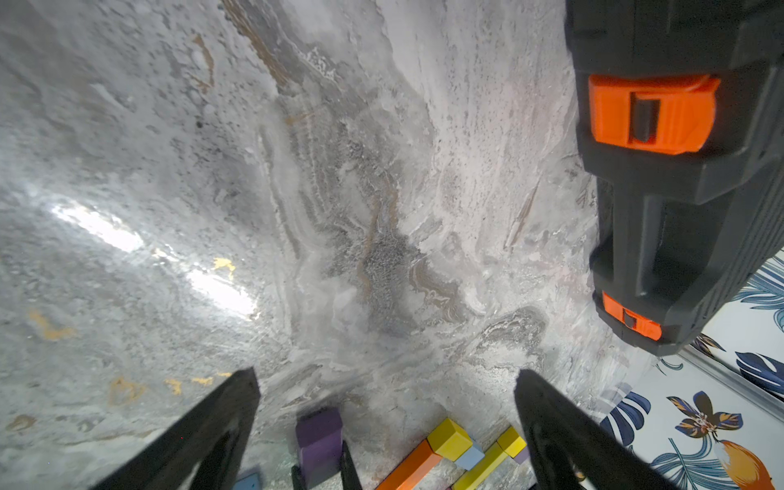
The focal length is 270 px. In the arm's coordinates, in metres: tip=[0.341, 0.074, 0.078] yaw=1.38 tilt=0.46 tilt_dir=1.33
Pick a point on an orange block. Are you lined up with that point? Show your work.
Orange block: at (420, 462)
Where the gripper would land: (329, 273)
Error right in the picture ≈ 0.068 m
Error up in the picture ≈ -0.235 m
Picture right, in the arm's axes = (cos(yaw), sin(yaw)) = (cos(1.38), sin(1.38)) = (0.190, 0.982)
Picture up, in the arm's axes = (-sin(yaw), cos(yaw)) = (-0.982, 0.190)
Move = error right × picture right + error up × picture up = 0.068 × (0.190, 0.982) + (-0.235) × (-0.982, 0.190) = (0.244, 0.022) m
Target = tip + move = (0.341, 0.074) + (0.244, 0.022) = (0.585, 0.096) m
Length of the move = √(0.244² + 0.022²) = 0.245 m
Lined up (within 0.02 m)? 0.245 ≥ 0.02, so no
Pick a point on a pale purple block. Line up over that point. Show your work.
Pale purple block: at (319, 431)
Where the gripper would land: (329, 273)
Error right in the picture ≈ -0.021 m
Error up in the picture ≈ -0.112 m
Picture right, in the arm's axes = (cos(yaw), sin(yaw)) = (cos(1.38), sin(1.38)) = (0.190, 0.982)
Picture up, in the arm's axes = (-sin(yaw), cos(yaw)) = (-0.982, 0.190)
Move = error right × picture right + error up × picture up = -0.021 × (0.190, 0.982) + (-0.112) × (-0.982, 0.190) = (0.106, -0.042) m
Target = tip + move = (0.341, 0.074) + (0.106, -0.042) = (0.447, 0.032) m
Length of the move = √(0.106² + (-0.042)²) = 0.114 m
Lined up before the move (within 0.02 m)? 0.114 ≥ 0.02, so no
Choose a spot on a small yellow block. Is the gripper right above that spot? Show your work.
Small yellow block: at (450, 441)
Where the gripper would land: (329, 273)
Error right in the picture ≈ 0.100 m
Error up in the picture ≈ -0.222 m
Picture right, in the arm's axes = (cos(yaw), sin(yaw)) = (cos(1.38), sin(1.38)) = (0.190, 0.982)
Picture up, in the arm's axes = (-sin(yaw), cos(yaw)) = (-0.982, 0.190)
Move = error right × picture right + error up × picture up = 0.100 × (0.190, 0.982) + (-0.222) × (-0.982, 0.190) = (0.237, 0.056) m
Target = tip + move = (0.341, 0.074) + (0.237, 0.056) = (0.578, 0.130) m
Length of the move = √(0.237² + 0.056²) = 0.244 m
Lined up (within 0.02 m)? 0.244 ≥ 0.02, so no
